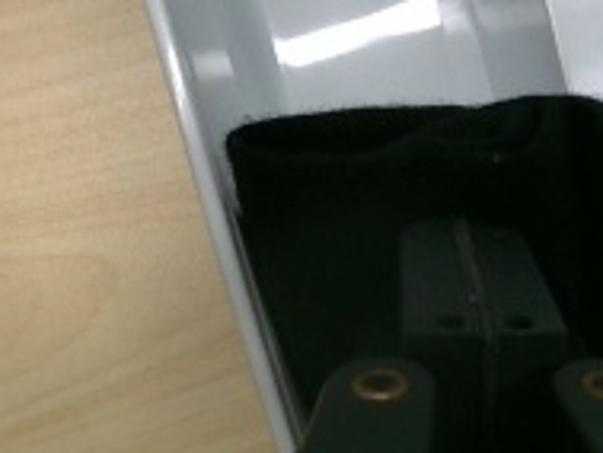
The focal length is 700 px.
The camera is separated from point (103, 317) by 18.4 cm.
Looking through the camera, point (113, 196) is about 18.1 cm away.
Along the camera's viewing axis, point (173, 374) is 18.4 cm out.
From the lens, point (129, 314) is about 18.3 cm away.
As far as I can tell, point (1, 221) is 18.3 cm from the camera.
